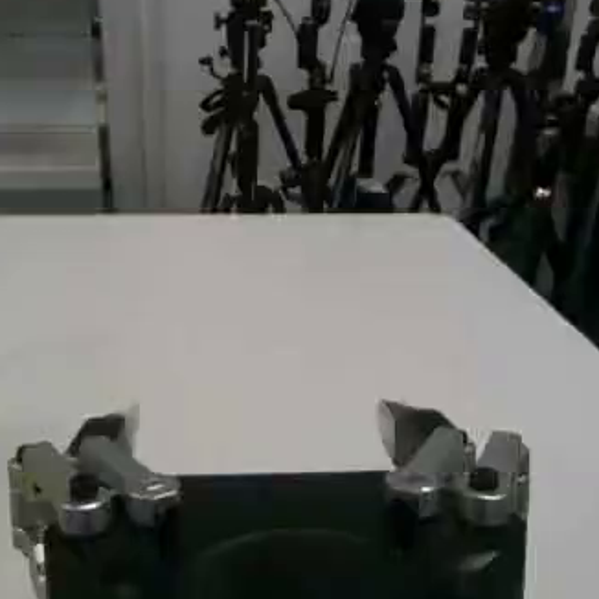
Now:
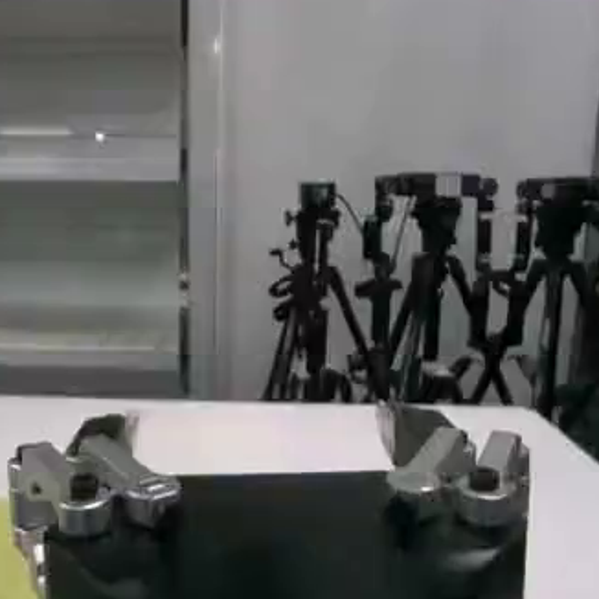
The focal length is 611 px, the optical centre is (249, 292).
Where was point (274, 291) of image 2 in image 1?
[205, 105]
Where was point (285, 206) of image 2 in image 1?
[214, 7]
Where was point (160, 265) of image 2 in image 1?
[75, 76]
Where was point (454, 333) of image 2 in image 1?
[390, 148]
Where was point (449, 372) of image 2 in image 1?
[383, 188]
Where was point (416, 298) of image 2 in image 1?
[352, 112]
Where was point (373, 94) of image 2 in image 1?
out of view
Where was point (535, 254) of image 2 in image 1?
[478, 64]
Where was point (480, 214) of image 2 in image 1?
[424, 18]
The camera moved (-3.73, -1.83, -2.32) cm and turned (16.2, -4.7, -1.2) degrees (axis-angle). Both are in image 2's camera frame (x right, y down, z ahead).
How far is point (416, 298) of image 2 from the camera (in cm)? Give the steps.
Same point in image 1: (352, 112)
Lens distortion: small
Without the rotation = (352, 112) rotated by (-16.2, 4.7, 1.2) degrees = (401, 291)
Disparity in x = 401 - 416 = -15 px
Pixels from centre = 401 - 249 = 152 px
Depth = (focal length · move right - pixels from centre · move ahead) / disparity = (611 · (-3.73) - 152 · (-2.32)) / (-15) = (-2279.03 - (-352.64)) / (-15) = -1926.39 / (-15) = 128.4 cm
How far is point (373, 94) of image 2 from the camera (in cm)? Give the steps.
Same point in image 1: out of view, so can't triangulate
Depth ≈ 168.5 cm
